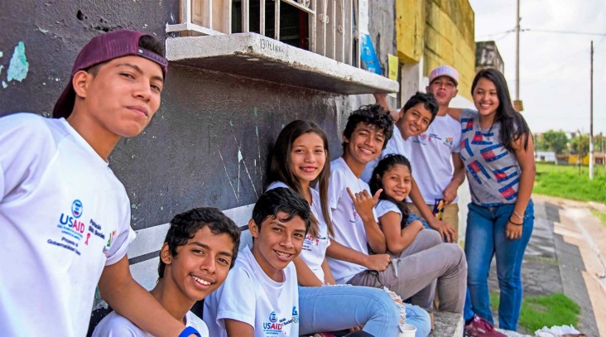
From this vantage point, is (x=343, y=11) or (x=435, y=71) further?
(x=435, y=71)

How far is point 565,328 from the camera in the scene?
3.73m

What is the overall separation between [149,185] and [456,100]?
722 centimetres

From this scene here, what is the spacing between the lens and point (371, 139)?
324cm

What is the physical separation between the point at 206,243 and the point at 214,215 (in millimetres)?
124

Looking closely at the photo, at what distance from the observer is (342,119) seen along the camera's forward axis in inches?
162

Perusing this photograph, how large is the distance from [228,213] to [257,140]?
1.58 feet

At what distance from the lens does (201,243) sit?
1862mm

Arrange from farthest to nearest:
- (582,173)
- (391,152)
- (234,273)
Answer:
(582,173) > (391,152) > (234,273)

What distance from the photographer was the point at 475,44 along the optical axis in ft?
42.7

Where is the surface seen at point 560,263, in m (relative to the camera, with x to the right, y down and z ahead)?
(4.58, 1.70, 9.12)

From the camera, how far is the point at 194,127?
2.35m

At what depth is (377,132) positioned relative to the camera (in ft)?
10.7

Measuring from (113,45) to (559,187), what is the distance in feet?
86.0

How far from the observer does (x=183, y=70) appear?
228 cm

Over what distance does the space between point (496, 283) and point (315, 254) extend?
5.15 metres

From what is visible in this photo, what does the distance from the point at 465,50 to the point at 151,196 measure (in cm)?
930

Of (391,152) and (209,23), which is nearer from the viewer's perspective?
(209,23)

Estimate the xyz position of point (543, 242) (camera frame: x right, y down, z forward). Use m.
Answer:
(5.24, 1.60, 11.15)

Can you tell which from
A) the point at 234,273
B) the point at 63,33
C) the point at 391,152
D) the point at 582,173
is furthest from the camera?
the point at 582,173

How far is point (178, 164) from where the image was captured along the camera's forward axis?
226 cm

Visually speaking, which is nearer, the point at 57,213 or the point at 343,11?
the point at 57,213

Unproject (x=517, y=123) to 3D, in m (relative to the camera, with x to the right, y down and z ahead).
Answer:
(1.55, -0.32, 3.68)
